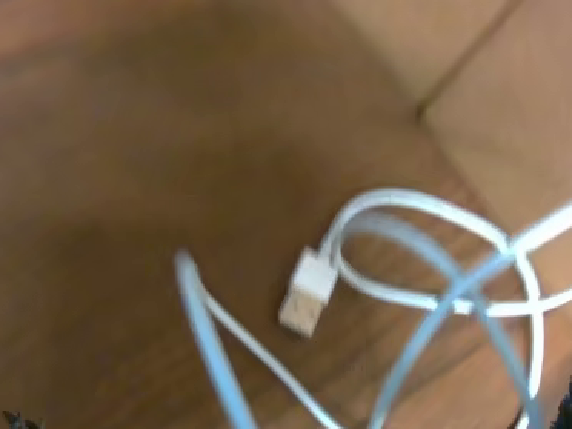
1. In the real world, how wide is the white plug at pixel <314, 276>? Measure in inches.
About 0.5 in.
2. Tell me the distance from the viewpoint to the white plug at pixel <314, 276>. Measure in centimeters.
Maybe 16.5 cm.
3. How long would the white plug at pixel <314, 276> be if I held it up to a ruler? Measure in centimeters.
Around 2.6 cm, longest side.
